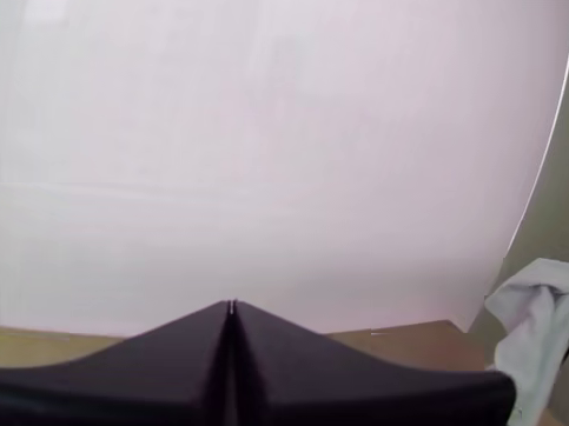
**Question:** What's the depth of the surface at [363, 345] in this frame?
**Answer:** 776 millimetres

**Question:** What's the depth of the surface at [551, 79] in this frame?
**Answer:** 928 millimetres

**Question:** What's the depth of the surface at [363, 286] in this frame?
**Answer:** 821 millimetres

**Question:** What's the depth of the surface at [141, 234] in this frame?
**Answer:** 552 millimetres

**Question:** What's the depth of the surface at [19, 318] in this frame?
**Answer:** 502 millimetres

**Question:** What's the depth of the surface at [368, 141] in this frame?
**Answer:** 678 millimetres

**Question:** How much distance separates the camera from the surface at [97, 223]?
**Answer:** 512 millimetres

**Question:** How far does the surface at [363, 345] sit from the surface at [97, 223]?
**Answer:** 550 millimetres

